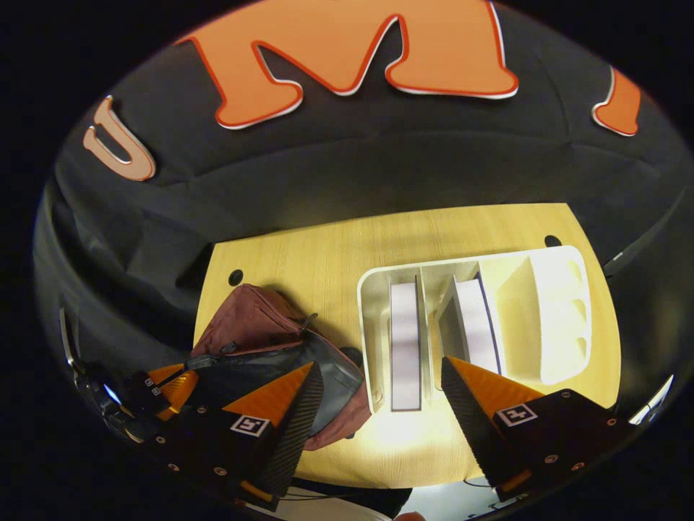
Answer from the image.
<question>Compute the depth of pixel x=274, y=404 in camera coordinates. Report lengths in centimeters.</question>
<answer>Estimated at 9 cm.</answer>
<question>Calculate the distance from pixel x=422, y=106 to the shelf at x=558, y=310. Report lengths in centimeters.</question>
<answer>Close to 37 cm.</answer>
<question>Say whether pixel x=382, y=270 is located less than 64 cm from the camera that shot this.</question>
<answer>Yes.</answer>
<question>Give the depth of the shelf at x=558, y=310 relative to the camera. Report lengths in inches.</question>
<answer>The camera is 9 in from the shelf at x=558, y=310.</answer>
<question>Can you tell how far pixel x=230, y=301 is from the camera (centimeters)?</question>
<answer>The camera is 43 cm from pixel x=230, y=301.</answer>
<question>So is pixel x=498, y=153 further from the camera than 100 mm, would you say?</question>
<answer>Yes.</answer>
